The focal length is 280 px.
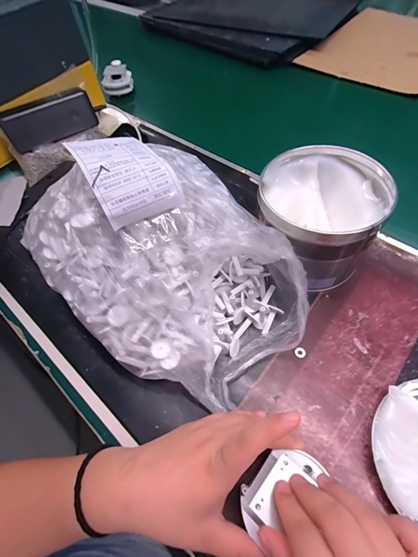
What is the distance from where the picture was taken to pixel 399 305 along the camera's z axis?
1.018 ft

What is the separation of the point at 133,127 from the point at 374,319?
45.3 centimetres

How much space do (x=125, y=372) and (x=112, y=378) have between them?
1.4 cm

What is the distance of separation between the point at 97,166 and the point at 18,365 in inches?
54.14

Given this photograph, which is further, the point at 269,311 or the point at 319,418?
the point at 269,311

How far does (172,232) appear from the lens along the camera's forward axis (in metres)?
0.268

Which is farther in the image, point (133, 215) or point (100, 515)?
point (133, 215)

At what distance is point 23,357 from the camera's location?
1.277m

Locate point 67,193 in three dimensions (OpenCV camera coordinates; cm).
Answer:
(-13.9, -8.3, 27.5)

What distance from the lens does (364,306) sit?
0.312m

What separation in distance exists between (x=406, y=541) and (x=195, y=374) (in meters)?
0.172

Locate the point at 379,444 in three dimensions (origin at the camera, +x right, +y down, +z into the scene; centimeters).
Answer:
(14.2, 13.8, 23.4)

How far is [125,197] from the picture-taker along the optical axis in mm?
247

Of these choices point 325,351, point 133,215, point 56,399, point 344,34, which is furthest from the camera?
point 56,399

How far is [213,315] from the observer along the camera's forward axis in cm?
29.1

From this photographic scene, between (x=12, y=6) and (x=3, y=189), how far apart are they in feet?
0.797

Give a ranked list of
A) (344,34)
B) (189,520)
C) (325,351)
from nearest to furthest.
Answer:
(189,520)
(325,351)
(344,34)

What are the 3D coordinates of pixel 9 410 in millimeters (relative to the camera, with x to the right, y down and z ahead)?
(-912, 607, 1285)

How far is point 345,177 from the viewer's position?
31.1 centimetres

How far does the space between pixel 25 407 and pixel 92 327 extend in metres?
1.394

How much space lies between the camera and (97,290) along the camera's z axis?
262 millimetres

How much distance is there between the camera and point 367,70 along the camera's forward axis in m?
0.596
